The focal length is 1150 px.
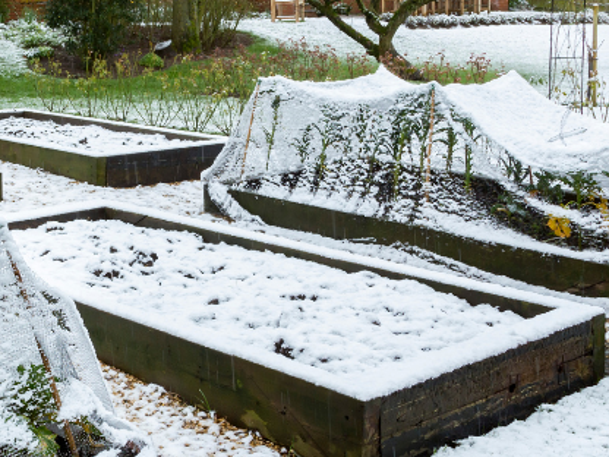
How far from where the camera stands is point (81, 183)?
9172mm

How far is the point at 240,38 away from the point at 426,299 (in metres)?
15.3

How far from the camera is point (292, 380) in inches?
162

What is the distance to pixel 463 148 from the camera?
6937 millimetres

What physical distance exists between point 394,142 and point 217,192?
4.44 ft

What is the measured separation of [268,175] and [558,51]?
44.4ft

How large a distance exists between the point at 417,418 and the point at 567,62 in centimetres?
1524

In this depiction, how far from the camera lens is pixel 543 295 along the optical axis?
599 cm

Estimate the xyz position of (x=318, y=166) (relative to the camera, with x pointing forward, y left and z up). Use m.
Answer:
(7.47, -0.08, 0.40)

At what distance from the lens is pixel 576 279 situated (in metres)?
6.15

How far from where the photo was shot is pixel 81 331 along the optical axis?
3404 millimetres

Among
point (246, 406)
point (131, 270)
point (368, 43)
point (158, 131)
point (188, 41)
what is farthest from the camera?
point (188, 41)

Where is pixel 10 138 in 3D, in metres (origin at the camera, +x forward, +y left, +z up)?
(10.07, 2.63, 0.81)

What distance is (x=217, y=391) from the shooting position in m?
4.42

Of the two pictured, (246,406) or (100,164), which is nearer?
(246,406)

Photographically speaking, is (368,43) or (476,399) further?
(368,43)

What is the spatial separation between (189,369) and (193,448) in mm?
462

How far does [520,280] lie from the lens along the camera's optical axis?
639cm

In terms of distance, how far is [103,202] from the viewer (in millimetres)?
6670

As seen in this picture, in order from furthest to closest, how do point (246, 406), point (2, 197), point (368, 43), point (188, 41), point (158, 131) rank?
point (188, 41)
point (368, 43)
point (158, 131)
point (2, 197)
point (246, 406)

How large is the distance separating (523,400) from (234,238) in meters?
1.96

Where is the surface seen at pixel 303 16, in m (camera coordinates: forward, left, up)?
(24.75, 0.05, 4.53)

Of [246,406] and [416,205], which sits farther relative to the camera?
[416,205]
